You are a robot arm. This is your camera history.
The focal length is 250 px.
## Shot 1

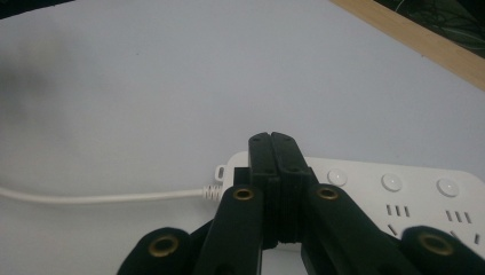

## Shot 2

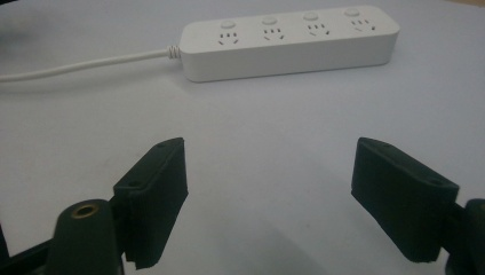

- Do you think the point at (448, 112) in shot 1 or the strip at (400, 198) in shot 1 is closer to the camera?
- The strip at (400, 198) in shot 1.
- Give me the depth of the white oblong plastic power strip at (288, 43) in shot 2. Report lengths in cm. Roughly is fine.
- About 22 cm.
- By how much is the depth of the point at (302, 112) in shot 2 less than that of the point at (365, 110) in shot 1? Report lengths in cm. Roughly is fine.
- 7 cm.
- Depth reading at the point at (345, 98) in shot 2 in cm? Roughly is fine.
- About 21 cm.
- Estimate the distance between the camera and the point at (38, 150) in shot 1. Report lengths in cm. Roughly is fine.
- About 24 cm.
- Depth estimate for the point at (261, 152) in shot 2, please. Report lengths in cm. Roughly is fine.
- About 18 cm.
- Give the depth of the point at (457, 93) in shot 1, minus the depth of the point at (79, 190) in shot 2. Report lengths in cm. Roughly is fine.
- 12 cm.
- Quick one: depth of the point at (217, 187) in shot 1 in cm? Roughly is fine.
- About 20 cm.
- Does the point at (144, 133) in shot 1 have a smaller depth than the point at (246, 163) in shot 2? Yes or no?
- No.
